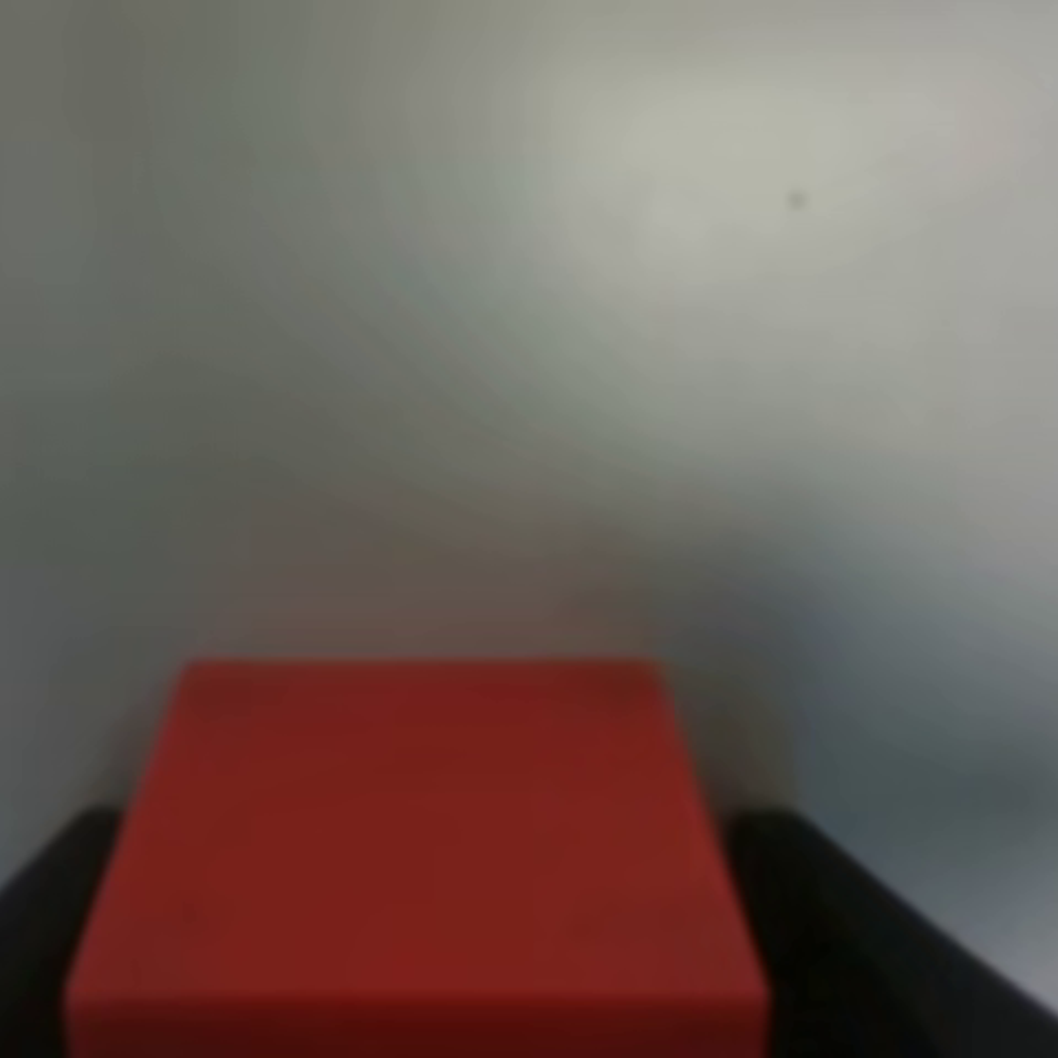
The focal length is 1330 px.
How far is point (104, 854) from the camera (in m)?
0.11
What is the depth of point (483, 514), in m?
0.11
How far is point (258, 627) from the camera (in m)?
0.12
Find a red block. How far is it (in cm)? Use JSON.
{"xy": [380, 860], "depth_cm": 9.4}
